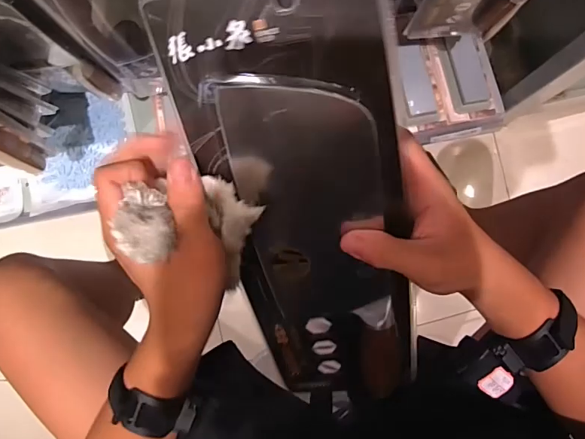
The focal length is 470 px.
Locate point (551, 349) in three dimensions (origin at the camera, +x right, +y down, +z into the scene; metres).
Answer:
(0.191, 0.100, 0.297)

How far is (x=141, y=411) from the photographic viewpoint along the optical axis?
0.288 metres

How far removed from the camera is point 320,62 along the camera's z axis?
0.229 metres

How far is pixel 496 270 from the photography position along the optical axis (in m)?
0.287

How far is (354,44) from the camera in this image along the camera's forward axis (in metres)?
0.222

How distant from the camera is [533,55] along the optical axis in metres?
0.712

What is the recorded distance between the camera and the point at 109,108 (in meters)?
0.682

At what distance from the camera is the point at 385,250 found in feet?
0.907

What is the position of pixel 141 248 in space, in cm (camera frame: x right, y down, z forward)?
(-7.8, 1.6, 23.3)

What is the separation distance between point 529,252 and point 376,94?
283 millimetres

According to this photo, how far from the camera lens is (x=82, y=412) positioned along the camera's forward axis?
353 mm

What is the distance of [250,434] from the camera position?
39.6 centimetres

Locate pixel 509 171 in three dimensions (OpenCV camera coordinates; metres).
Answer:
(0.437, -0.088, 0.860)

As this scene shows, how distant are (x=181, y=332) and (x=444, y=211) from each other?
178 millimetres

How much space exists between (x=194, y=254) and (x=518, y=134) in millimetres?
772
